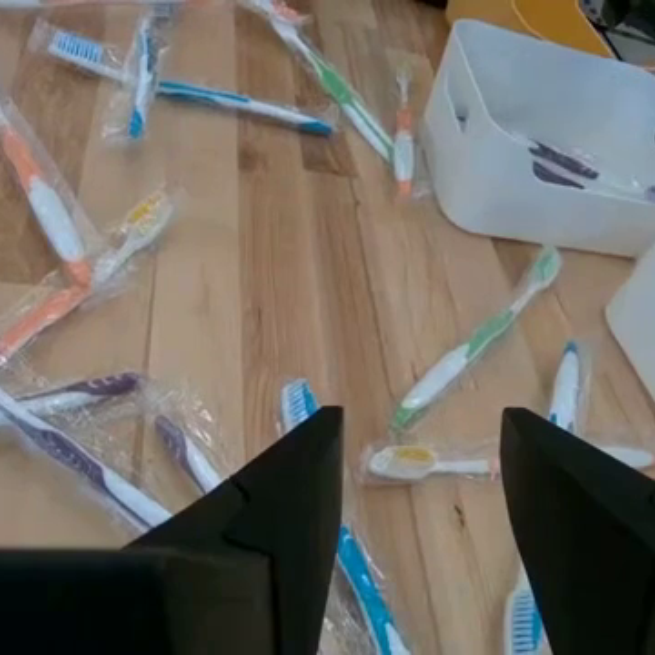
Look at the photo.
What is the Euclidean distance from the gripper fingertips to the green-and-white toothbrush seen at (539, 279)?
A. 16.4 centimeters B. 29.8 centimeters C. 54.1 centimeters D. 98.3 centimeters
B
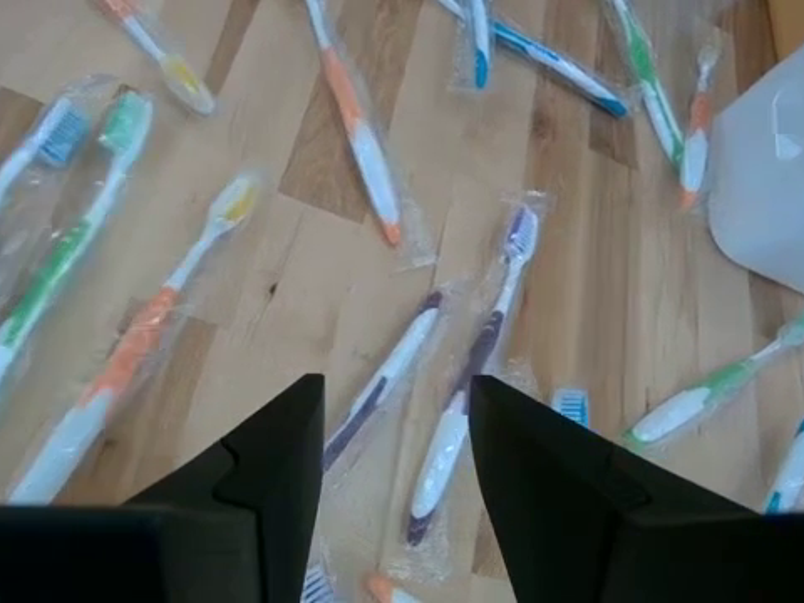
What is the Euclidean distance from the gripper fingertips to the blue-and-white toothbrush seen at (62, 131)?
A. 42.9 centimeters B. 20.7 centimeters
B
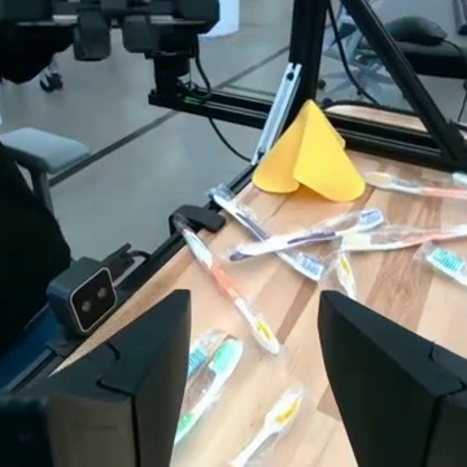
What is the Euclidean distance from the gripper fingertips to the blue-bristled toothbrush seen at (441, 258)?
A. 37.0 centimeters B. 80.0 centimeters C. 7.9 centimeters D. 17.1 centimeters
A
